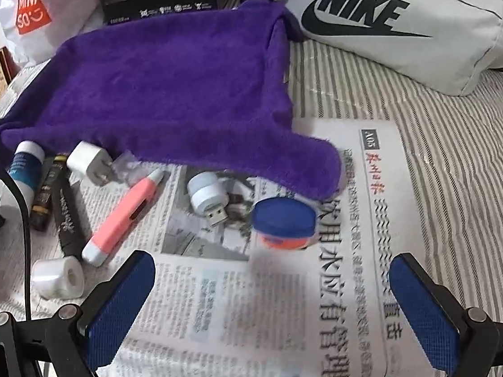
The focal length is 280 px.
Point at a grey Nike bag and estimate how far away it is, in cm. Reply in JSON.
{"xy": [401, 0], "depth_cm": 20.5}
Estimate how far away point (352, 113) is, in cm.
23.9
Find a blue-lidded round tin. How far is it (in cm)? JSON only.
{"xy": [284, 219], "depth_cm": 14.9}
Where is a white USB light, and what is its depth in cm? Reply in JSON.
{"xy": [207, 193], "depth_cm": 17.0}
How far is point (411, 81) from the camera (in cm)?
27.3
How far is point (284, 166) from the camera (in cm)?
18.3
